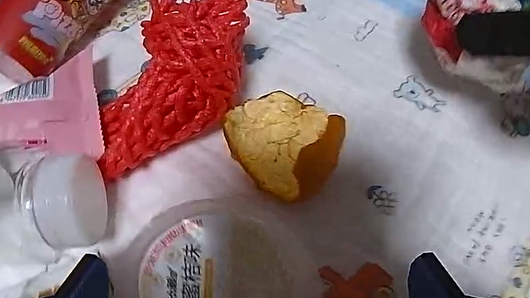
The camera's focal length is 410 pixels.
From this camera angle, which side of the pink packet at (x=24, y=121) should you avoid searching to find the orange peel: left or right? left
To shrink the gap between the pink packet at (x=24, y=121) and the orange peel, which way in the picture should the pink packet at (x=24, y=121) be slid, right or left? right
